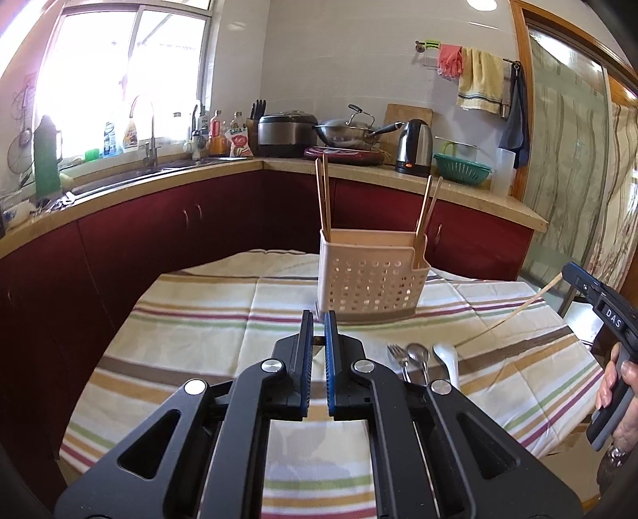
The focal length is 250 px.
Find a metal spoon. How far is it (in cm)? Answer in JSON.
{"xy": [417, 352], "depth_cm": 33.6}
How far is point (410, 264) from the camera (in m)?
0.363
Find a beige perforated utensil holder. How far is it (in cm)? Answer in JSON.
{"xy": [369, 280], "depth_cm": 36.9}
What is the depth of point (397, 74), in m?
1.031
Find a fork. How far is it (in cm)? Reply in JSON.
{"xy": [397, 353], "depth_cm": 34.0}
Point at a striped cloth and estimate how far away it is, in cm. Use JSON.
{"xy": [209, 321], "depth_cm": 37.6}
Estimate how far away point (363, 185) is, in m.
0.821
